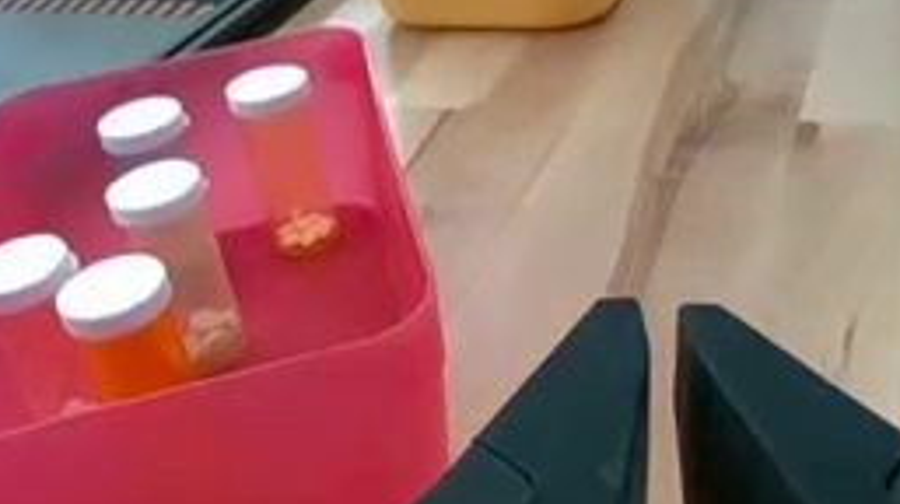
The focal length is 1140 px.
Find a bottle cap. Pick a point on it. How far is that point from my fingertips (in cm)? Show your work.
Where the fingertips would meet: at (665, 349), depth ≈ 11.0 cm
Bottle cap: at (155, 194), depth ≈ 32.2 cm
Ahead = object depth - fingertip depth = 32.2 - 11.0 = 21.2 cm
Right of the fingertips ≈ -12.5 cm
Down from the fingertips ≈ -0.7 cm
Straight-line distance = √(ahead² + right² + down²) = √(21.2² + (-12.5)² + (-0.7)²) = 24.6 cm
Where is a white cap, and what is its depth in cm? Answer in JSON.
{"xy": [15, 274], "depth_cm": 29.0}
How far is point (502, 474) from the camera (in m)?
0.071
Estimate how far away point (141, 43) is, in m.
2.350
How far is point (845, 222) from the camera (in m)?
0.395
